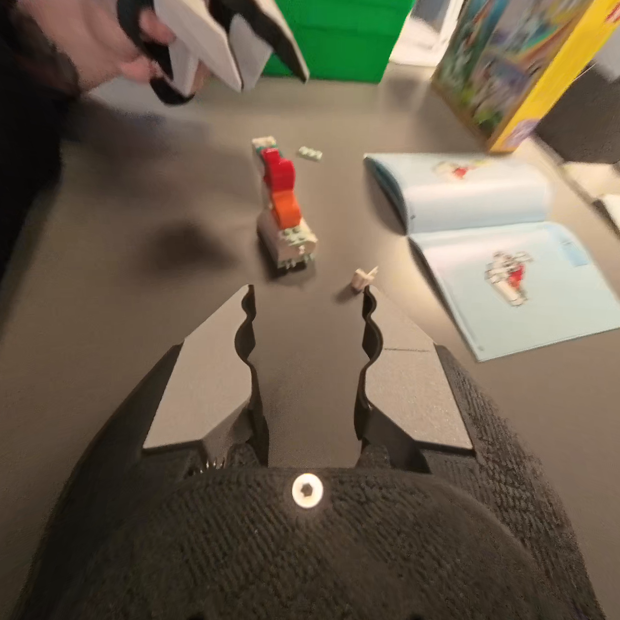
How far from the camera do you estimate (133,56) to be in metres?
0.221

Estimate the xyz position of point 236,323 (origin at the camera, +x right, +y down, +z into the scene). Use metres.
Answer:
(-0.029, 0.005, 0.102)

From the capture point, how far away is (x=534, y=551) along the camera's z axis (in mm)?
45

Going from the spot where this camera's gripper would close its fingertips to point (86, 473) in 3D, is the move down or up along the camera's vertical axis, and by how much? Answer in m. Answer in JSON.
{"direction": "down", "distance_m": 0.049}

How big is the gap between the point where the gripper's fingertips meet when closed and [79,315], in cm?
14.5

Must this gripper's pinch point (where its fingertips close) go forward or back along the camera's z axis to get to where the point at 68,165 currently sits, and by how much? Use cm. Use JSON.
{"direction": "forward", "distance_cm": 7.0}

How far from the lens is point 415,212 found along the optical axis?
240 mm

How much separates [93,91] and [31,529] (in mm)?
388

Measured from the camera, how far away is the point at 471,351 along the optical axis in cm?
19.2

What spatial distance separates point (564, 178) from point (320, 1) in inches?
14.57

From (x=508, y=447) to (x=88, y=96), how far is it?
43.8 centimetres

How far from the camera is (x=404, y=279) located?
217 mm

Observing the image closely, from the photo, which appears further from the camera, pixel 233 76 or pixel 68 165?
pixel 68 165

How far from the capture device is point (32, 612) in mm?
40

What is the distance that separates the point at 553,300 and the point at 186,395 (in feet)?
0.953

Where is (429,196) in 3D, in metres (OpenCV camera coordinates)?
(0.112, -0.107, 0.244)

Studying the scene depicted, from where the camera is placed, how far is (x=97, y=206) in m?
0.207

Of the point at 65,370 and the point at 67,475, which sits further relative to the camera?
the point at 65,370

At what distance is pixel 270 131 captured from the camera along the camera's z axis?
0.294 metres

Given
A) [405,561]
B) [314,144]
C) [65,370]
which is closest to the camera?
[405,561]

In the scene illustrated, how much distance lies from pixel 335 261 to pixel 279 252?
52mm

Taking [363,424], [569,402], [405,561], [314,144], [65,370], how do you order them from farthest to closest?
1. [314,144]
2. [569,402]
3. [65,370]
4. [363,424]
5. [405,561]

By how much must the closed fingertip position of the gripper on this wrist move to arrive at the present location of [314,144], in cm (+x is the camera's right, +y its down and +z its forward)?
(0.5, -17.3, 14.0)

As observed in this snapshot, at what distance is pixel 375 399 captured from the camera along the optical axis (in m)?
0.072

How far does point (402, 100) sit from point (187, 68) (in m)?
0.328

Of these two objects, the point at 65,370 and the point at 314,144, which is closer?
the point at 65,370

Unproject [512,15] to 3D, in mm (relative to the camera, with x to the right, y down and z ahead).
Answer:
(231, -337, 297)
